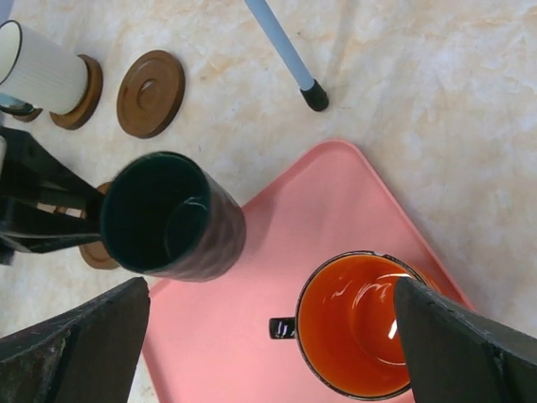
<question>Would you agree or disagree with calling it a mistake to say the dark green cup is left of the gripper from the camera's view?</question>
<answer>Disagree.</answer>
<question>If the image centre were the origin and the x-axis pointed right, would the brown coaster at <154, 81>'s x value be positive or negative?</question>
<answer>Negative.</answer>
